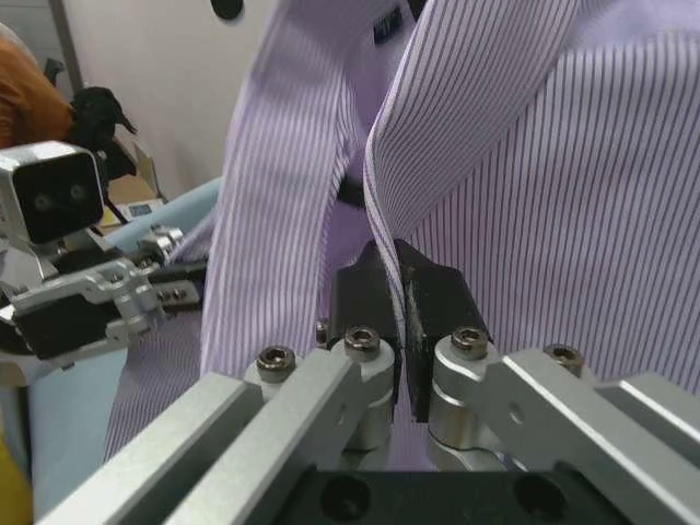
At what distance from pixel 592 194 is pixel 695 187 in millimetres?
40

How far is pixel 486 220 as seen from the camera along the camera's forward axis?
0.212 metres

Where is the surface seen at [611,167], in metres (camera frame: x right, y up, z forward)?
(0.123, 0.044, 0.194)

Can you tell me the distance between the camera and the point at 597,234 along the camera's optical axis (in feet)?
0.656

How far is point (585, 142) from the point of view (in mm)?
193

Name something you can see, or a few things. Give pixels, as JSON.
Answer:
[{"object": "shirt", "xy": [526, 196]}]

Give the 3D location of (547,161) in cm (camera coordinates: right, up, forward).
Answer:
(9.4, 4.8, 19.7)

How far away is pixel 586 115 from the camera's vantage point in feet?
0.623

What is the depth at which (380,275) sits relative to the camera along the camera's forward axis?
156 mm

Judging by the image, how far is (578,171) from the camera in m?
0.197

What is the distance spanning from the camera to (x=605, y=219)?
199mm

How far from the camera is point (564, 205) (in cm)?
20.2
